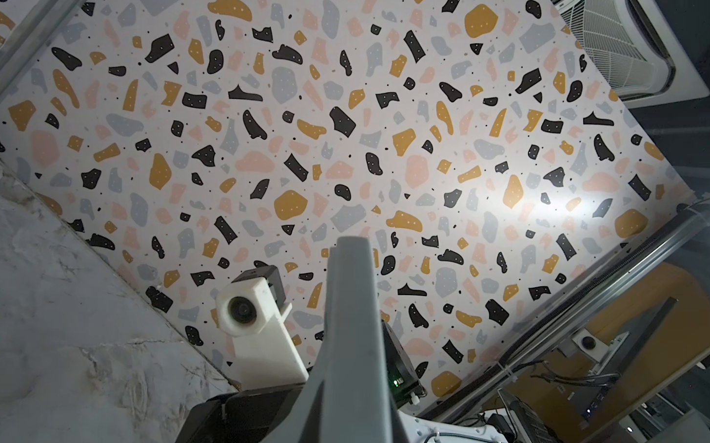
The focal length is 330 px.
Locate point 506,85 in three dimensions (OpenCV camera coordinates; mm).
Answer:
(304, -254, 658)

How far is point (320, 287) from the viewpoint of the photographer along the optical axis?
0.70 m

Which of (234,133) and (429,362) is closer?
(234,133)

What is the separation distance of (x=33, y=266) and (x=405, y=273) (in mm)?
624

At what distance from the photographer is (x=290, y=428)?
3.08 inches

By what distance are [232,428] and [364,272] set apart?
7.78 inches

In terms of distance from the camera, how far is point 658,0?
1681 mm

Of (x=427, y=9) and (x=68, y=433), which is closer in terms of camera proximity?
(x=68, y=433)

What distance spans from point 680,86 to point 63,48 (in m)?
2.70

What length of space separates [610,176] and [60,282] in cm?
101.2

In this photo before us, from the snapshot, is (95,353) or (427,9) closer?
(95,353)

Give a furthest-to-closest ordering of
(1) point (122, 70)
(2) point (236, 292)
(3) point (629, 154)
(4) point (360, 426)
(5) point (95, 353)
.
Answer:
(3) point (629, 154) > (1) point (122, 70) > (5) point (95, 353) > (2) point (236, 292) > (4) point (360, 426)

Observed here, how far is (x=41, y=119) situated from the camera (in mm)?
587

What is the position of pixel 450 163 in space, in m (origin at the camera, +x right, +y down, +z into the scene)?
(0.195, -0.111, 0.674)

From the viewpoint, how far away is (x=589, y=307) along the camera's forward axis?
0.68 metres

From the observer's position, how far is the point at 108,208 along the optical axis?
628 mm

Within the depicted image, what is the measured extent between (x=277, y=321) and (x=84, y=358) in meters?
0.40

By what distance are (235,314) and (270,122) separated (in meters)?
0.47

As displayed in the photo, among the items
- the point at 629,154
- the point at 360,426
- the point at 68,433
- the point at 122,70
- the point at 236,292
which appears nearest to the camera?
the point at 360,426

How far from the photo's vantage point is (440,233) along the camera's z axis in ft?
2.28

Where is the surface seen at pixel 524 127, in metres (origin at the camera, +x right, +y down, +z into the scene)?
(0.346, -0.179, 0.673)

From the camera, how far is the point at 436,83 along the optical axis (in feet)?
2.12

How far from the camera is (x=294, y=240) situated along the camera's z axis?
0.68 metres
